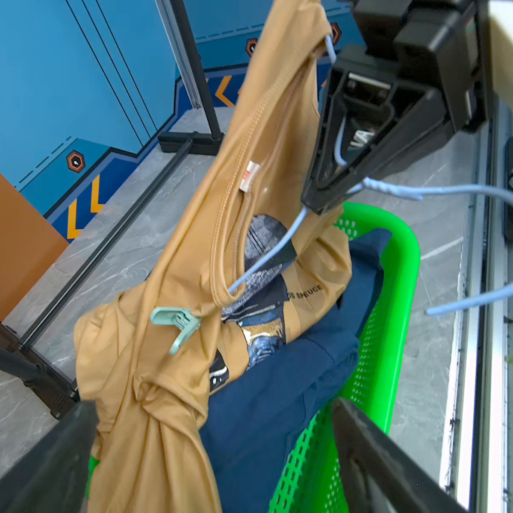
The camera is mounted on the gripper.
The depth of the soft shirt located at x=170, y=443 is 8.7 inches.
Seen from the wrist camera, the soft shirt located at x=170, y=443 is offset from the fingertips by 1.4 inches left.
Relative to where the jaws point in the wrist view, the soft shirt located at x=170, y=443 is 5.3 inches down.
